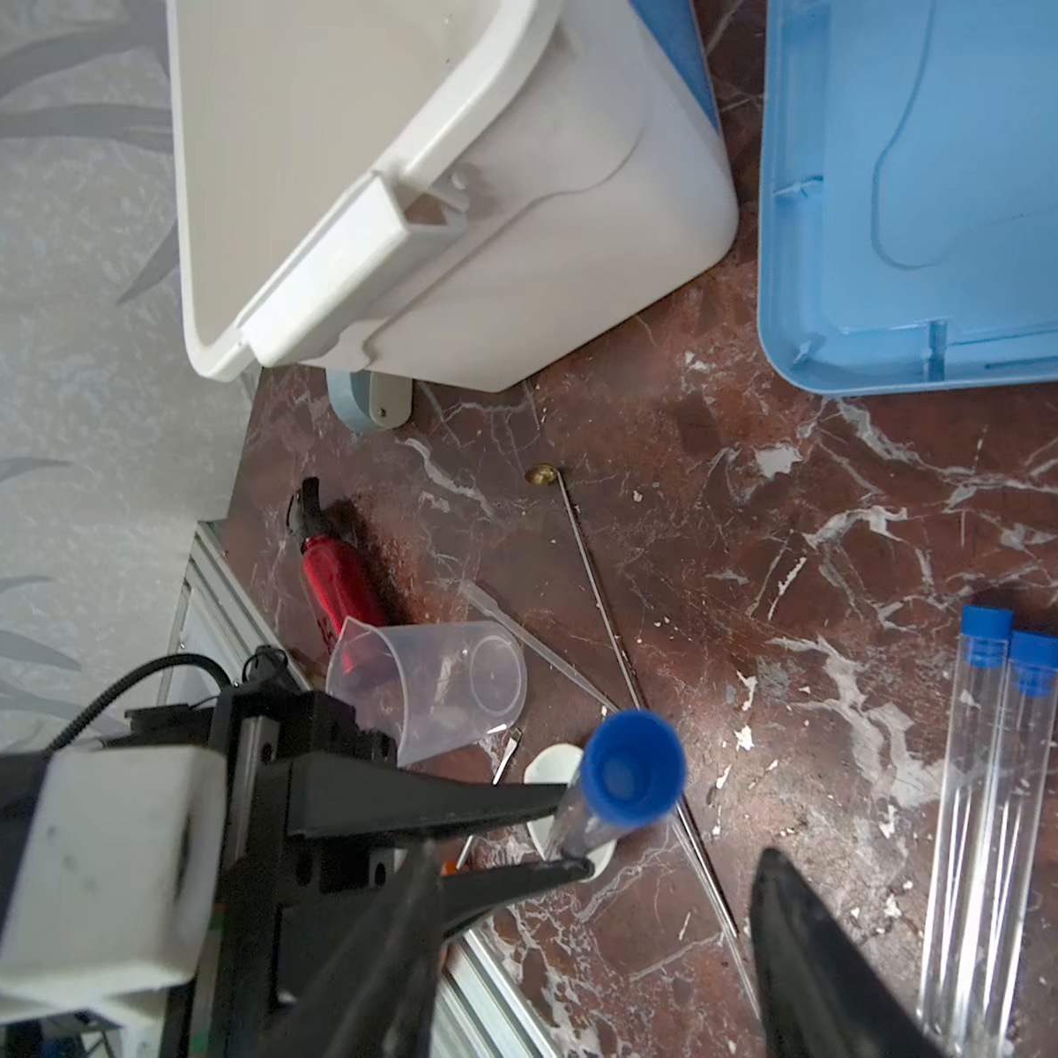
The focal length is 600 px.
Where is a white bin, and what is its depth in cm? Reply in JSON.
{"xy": [454, 182], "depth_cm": 18.8}
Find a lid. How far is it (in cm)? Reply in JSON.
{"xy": [630, 762], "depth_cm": 9.2}
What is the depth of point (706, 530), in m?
0.301
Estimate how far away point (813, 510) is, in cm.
26.9
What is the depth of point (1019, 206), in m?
0.220
